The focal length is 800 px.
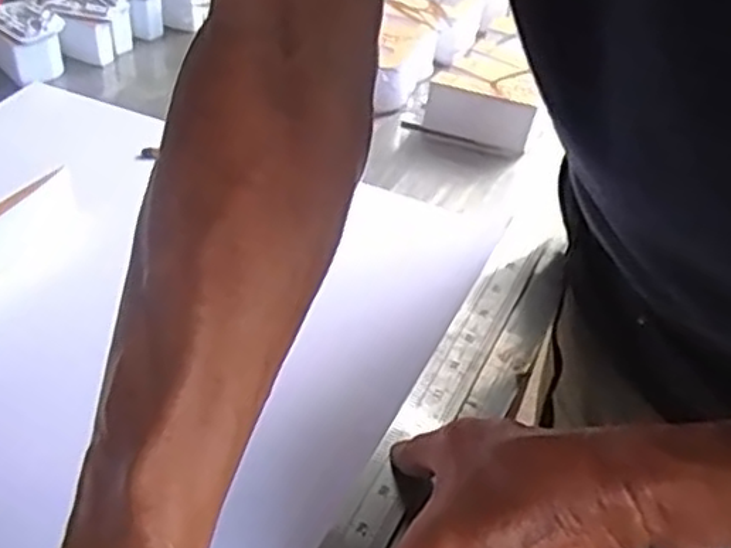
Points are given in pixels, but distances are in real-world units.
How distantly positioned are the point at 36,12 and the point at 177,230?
556 millimetres

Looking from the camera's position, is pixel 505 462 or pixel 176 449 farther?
pixel 505 462

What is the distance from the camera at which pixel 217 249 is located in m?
0.272

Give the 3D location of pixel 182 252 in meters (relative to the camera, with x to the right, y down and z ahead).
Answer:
(-0.064, -0.008, 0.272)

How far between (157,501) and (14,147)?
1.835ft

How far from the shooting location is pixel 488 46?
714 millimetres

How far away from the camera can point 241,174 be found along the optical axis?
0.922ft

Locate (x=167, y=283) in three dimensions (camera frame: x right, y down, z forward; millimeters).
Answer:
(-68, 3, 270)

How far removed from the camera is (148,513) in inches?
9.19

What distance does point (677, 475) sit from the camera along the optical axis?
0.331m

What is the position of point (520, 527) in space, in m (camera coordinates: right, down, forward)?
(0.061, 0.104, 0.345)

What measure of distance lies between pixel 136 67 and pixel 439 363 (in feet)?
1.538

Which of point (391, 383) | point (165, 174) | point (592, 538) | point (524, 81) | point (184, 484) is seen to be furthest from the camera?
point (524, 81)

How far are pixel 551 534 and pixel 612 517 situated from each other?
0.024 m

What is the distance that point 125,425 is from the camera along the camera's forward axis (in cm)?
25.2

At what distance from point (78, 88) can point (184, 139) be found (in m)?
0.521

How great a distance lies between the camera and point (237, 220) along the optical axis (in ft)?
0.908

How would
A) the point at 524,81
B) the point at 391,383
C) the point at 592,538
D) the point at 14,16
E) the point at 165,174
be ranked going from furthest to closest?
the point at 14,16 > the point at 524,81 > the point at 391,383 > the point at 592,538 > the point at 165,174

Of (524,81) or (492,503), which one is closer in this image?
(492,503)

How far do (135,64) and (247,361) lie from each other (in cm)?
58.9

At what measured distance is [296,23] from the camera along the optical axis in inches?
11.83

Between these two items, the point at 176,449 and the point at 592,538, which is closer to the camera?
the point at 176,449

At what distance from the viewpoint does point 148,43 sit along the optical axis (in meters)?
0.787
